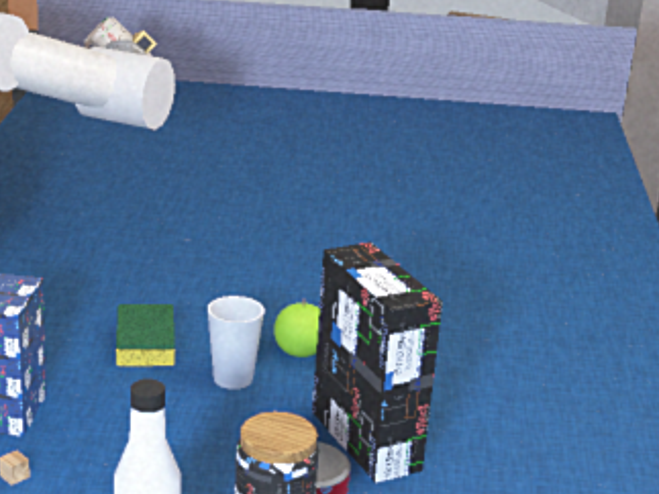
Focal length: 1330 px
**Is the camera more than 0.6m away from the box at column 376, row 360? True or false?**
True

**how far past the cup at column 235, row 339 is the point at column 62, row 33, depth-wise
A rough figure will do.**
1.1m

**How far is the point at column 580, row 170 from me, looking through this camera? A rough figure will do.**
2.3m

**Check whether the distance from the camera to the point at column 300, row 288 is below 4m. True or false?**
True

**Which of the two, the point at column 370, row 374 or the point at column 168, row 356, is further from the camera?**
The point at column 168, row 356

